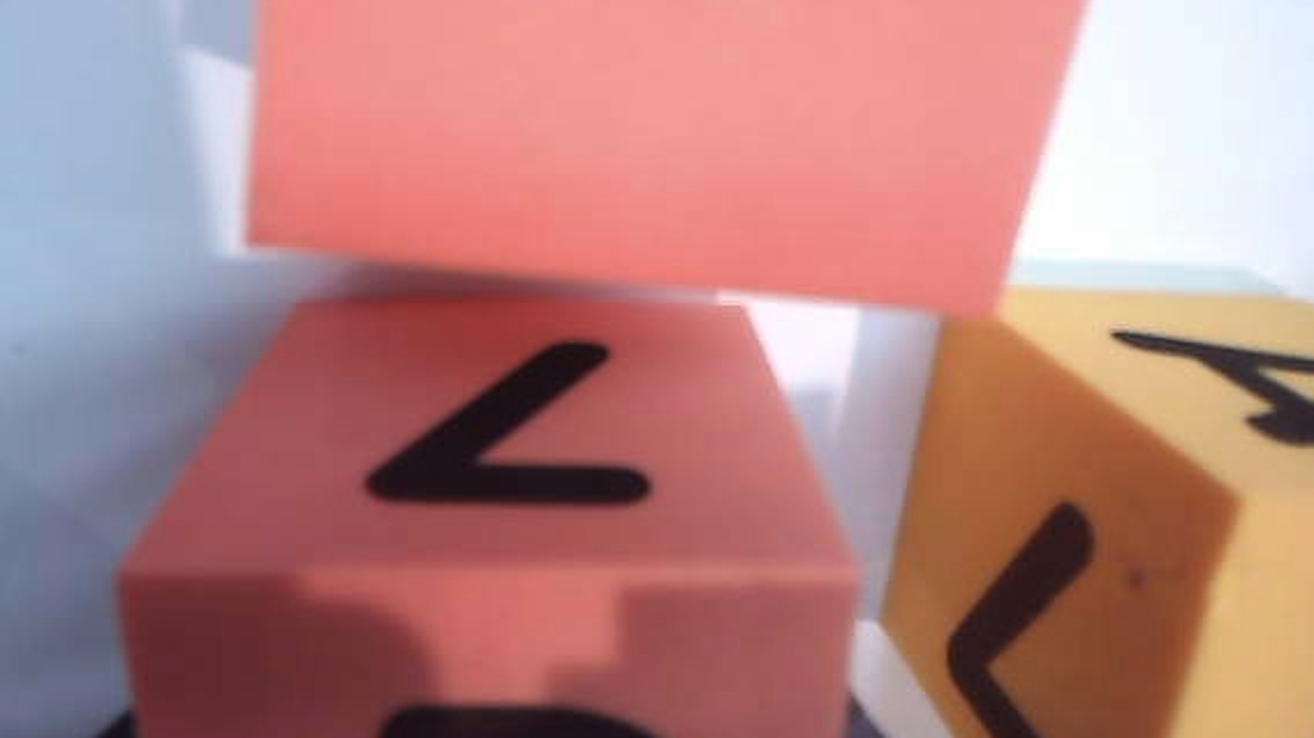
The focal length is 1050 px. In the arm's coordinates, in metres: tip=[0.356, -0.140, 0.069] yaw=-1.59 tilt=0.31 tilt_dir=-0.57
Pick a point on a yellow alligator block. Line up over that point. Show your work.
Yellow alligator block: at (1109, 604)
Where the gripper would land: (490, 488)
Gap right in the picture ≈ 0.056 m
Gap up in the picture ≈ 0.004 m
Picture right, in the arm's axes = (cos(yaw), sin(yaw)) = (cos(-1.59), sin(-1.59)) = (-0.019, -1.000)
Picture up, in the arm's axes = (-sin(yaw), cos(yaw)) = (1.000, -0.019)
Move = gap right * picture right + gap up * picture up = 0.056 * (-0.019, -1.000) + 0.004 * (1.000, -0.019) = (0.003, -0.056) m
Target = tip + move = (0.356, -0.140) + (0.003, -0.056) = (0.359, -0.196) m
Distance to move = sqrt(0.003^2 + (-0.056)^2) = 0.056 m
Lined up before moving (within 0.02 m)? 0.056 >= 0.02, so no
